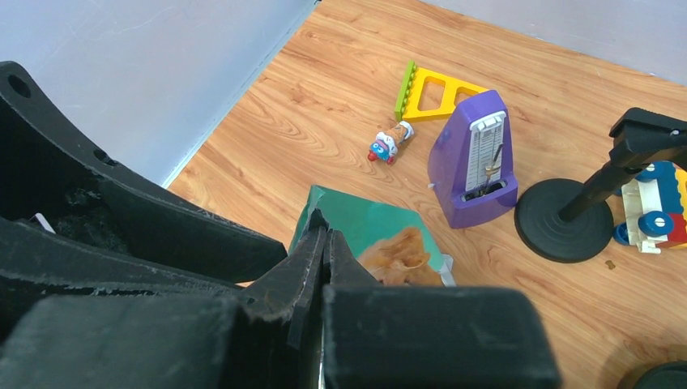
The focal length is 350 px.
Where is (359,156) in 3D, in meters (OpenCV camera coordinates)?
(0.031, -0.057, 0.555)

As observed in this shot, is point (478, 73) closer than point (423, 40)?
Yes

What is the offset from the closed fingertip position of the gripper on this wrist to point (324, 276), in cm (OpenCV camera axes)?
(0.2, 0.6, -5.2)

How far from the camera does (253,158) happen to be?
608 millimetres

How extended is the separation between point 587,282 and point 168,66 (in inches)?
27.29

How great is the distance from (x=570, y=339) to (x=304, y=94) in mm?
533

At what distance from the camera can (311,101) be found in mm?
618

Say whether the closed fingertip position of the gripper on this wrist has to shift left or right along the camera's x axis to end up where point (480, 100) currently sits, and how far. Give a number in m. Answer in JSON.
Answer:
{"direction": "right", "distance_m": 0.135}

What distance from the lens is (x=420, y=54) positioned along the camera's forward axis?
23.35 inches

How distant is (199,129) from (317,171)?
28.1 cm

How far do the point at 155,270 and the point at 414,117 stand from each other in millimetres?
489

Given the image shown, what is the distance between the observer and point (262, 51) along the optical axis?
70.7cm

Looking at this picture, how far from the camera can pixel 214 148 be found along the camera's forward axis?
25.14 inches

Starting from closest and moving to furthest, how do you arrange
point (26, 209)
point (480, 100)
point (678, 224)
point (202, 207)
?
point (26, 209) → point (480, 100) → point (678, 224) → point (202, 207)

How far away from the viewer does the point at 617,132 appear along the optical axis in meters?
0.267

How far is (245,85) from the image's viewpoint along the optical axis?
0.691m

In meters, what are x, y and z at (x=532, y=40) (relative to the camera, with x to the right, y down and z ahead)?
(0.307, -0.243, 0.549)

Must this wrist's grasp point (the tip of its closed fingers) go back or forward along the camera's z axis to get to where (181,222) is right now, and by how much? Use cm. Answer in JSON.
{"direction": "back", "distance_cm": 1.8}

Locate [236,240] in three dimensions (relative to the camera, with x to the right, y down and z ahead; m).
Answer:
(-0.041, 0.019, 0.139)

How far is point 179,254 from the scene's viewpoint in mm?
137

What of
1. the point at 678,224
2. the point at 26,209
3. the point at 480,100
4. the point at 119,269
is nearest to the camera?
the point at 119,269

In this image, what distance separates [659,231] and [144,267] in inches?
18.69

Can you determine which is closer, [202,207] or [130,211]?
[130,211]

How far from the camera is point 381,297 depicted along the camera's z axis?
0.034m

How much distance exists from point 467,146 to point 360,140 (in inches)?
9.55

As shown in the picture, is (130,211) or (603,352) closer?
(130,211)

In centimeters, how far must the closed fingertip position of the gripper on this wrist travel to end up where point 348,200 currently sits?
3.0
